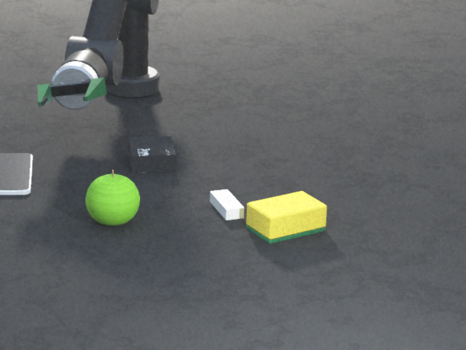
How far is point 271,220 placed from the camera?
207.2 centimetres

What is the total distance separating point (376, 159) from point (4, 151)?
599mm

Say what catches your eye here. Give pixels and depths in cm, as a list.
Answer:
- block (226, 204): 217.0 cm

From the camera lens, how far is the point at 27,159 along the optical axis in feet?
7.653

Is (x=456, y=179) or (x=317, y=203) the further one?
(x=456, y=179)

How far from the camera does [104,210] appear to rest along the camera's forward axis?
208.9cm

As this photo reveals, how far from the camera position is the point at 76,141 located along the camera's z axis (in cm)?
243.5

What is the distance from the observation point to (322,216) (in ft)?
6.957

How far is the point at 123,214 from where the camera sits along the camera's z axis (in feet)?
6.876

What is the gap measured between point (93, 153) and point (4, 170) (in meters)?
0.165

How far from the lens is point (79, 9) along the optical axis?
3.172 meters

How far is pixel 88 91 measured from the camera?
2.242 metres

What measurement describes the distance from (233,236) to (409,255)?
249 millimetres

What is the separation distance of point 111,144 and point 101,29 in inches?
7.51

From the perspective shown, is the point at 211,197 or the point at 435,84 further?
the point at 435,84

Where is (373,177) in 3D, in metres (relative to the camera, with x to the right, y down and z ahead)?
(0.220, 0.004, 2.333)

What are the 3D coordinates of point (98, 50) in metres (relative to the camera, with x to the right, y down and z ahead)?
(-0.219, -0.202, 2.417)

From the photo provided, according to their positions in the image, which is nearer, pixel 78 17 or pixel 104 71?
pixel 104 71
